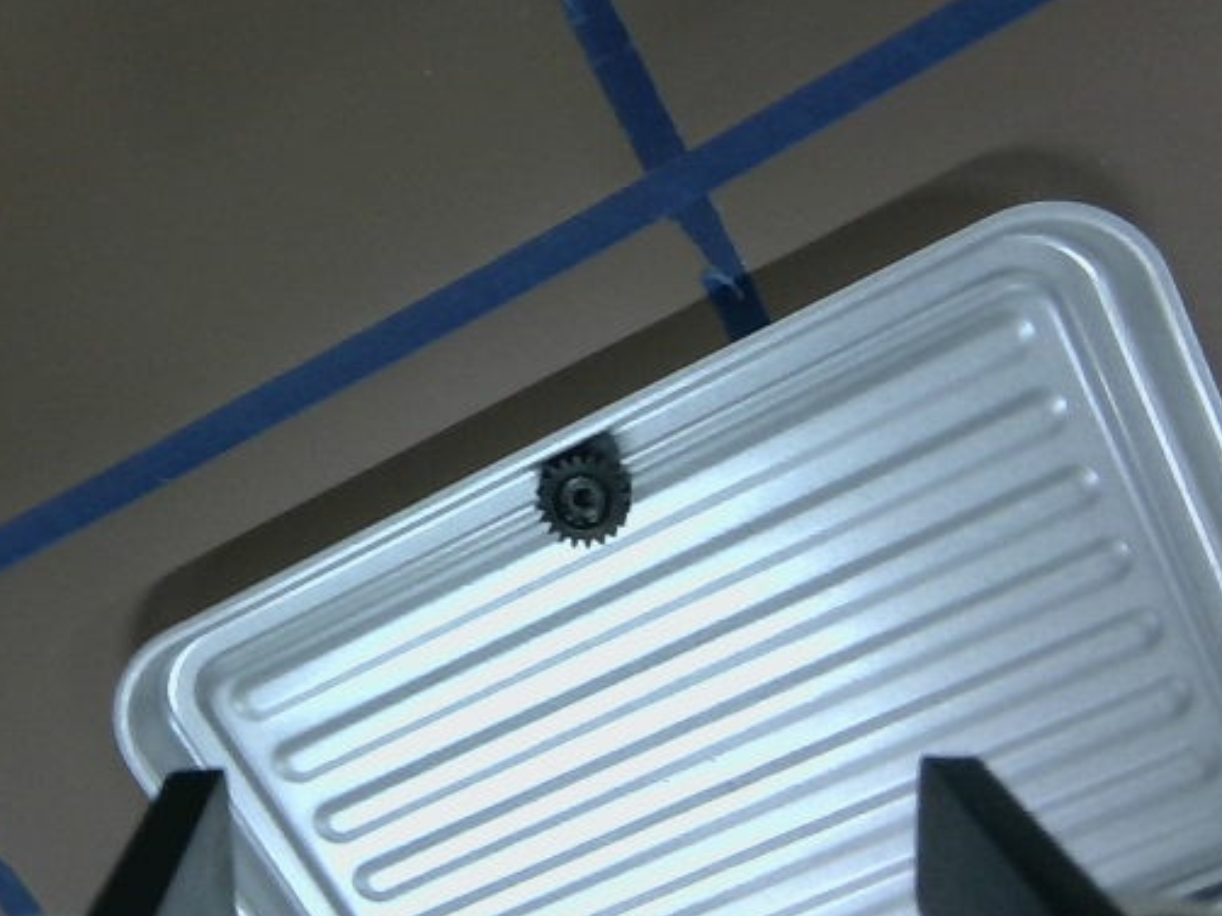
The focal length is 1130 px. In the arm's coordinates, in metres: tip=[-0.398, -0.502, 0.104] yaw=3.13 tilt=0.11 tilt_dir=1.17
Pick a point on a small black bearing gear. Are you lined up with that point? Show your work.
Small black bearing gear: pixel (584, 484)
Going straight down, the gripper lands at: (553, 533)
Offset right in the picture ≈ 0.007 m
Offset up in the picture ≈ 0.014 m
Picture right, in the arm's axes = (cos(yaw), sin(yaw)) = (cos(3.13), sin(3.13)) = (-1.000, 0.012)
Picture up, in the arm's axes = (-sin(yaw), cos(yaw)) = (-0.012, -1.000)
Move = offset right * picture right + offset up * picture up = 0.007 * (-1.000, 0.012) + 0.014 * (-0.012, -1.000) = (-0.007, -0.014) m
Goal = tip + move = (-0.398, -0.502) + (-0.007, -0.014) = (-0.405, -0.516) m
Distance to move = sqrt((-0.007)^2 + (-0.014)^2) = 0.016 m
Lined up (within 0.02 m)? 0.016 < 0.02, so yes
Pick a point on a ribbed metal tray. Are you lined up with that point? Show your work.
Ribbed metal tray: pixel (946, 521)
Going straight down, the gripper lands at: (553, 533)
Offset right in the picture ≈ 0.090 m
Offset up in the picture ≈ 0.002 m
Picture right, in the arm's axes = (cos(yaw), sin(yaw)) = (cos(3.13), sin(3.13)) = (-1.000, 0.012)
Picture up, in the arm's axes = (-sin(yaw), cos(yaw)) = (-0.012, -1.000)
Move = offset right * picture right + offset up * picture up = 0.090 * (-1.000, 0.012) + 0.002 * (-0.012, -1.000) = (-0.090, -0.001) m
Goal = tip + move = (-0.398, -0.502) + (-0.090, -0.001) = (-0.488, -0.503) m
Distance to move = sqrt((-0.090)^2 + (-0.001)^2) = 0.090 m
Lined up (within 0.02 m)? 0.090 >= 0.02, so no
